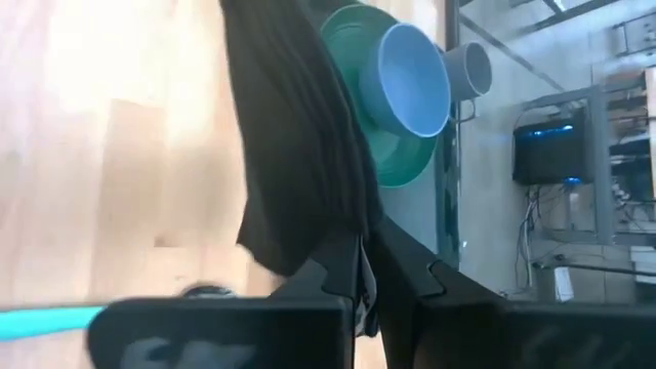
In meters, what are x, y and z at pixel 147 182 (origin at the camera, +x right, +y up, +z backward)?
(-0.170, 0.001, -0.306)

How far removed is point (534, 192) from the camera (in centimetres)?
294.6

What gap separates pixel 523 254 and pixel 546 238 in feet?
1.48

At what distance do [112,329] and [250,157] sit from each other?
0.10m

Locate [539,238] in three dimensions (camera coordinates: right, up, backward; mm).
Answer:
(1892, -491, -2949)

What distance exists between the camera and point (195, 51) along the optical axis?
0.34 m

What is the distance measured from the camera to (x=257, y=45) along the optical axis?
0.12 m

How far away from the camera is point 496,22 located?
2.60m

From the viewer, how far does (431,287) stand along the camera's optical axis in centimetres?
6.4

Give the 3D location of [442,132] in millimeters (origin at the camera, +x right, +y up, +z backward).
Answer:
(206, 94, -603)

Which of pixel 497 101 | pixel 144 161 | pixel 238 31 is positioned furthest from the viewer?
pixel 497 101

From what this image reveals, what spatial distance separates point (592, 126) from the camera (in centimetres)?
253.3

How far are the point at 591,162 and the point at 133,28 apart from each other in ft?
10.37

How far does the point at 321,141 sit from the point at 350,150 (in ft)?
0.04

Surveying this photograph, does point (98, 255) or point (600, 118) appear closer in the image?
point (98, 255)

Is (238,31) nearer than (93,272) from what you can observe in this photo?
Yes

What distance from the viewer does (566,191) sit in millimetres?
2814

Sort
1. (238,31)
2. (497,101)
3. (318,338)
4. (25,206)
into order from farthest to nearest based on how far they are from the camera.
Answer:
(497,101) > (25,206) > (238,31) > (318,338)

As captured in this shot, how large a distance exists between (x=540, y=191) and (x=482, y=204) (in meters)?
1.01

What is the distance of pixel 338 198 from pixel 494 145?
274.1cm

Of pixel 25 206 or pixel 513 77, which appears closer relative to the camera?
pixel 25 206

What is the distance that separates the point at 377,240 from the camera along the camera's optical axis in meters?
0.09

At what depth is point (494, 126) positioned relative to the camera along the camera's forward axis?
2.55 meters
